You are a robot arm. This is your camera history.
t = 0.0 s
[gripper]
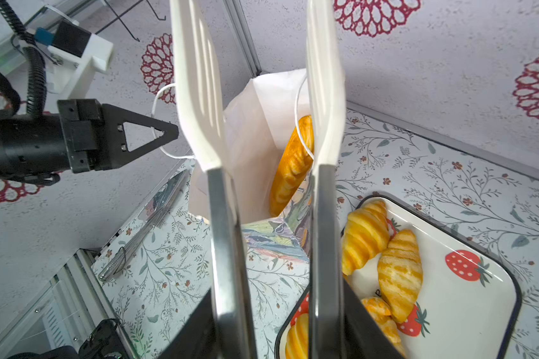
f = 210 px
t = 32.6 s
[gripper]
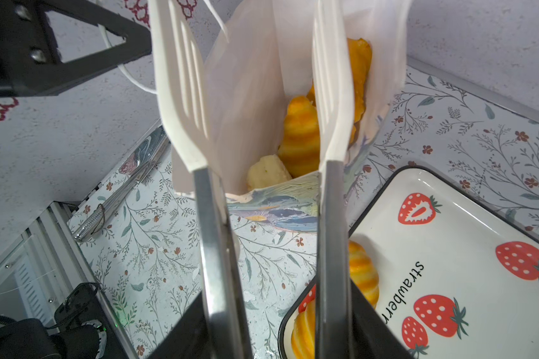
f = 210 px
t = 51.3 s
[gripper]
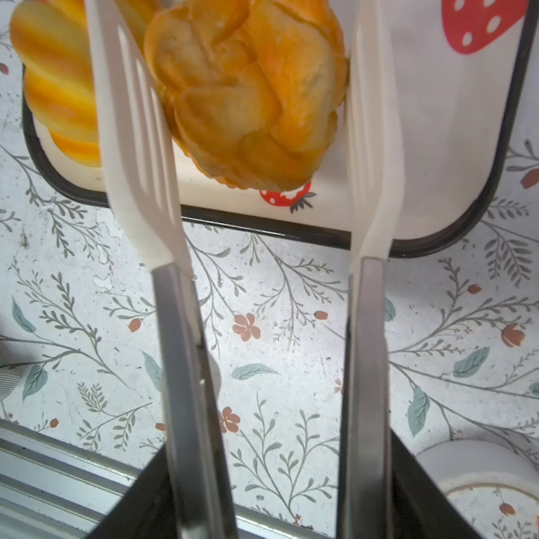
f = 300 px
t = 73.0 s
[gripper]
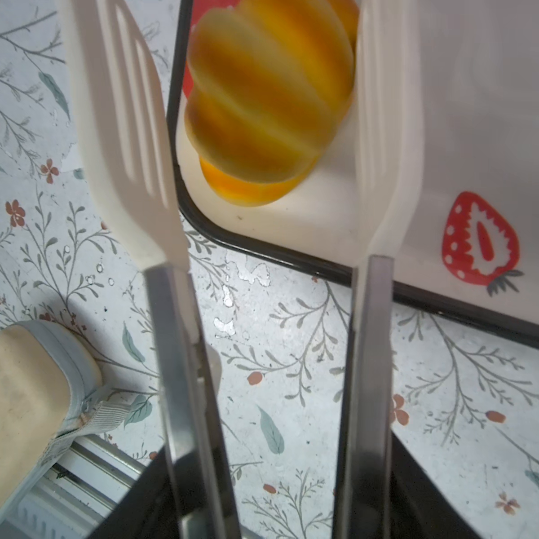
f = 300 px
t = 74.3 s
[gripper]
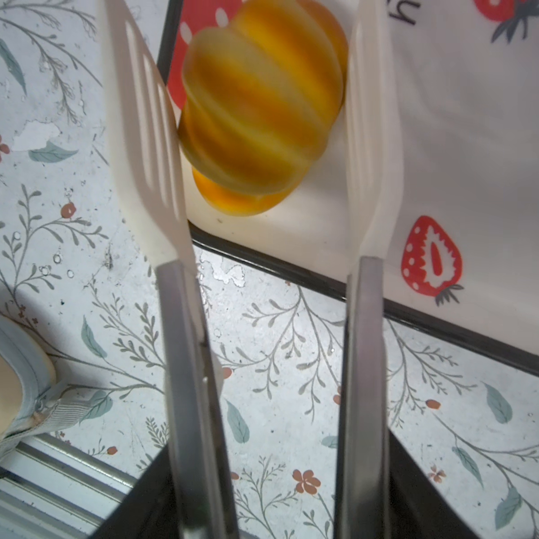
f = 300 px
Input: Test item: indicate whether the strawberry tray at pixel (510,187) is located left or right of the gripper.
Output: right
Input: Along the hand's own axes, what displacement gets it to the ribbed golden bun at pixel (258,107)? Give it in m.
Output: left 0.008; up 0.085; forward 0.057
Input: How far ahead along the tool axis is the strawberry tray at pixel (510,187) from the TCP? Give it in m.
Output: 0.084
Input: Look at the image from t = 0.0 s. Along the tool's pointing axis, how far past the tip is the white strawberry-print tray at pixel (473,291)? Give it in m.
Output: 0.162
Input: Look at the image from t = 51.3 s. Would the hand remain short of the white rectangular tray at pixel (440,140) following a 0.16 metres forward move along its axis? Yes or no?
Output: no
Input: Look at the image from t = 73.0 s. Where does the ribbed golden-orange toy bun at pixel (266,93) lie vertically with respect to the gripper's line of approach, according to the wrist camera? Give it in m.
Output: up 0.089
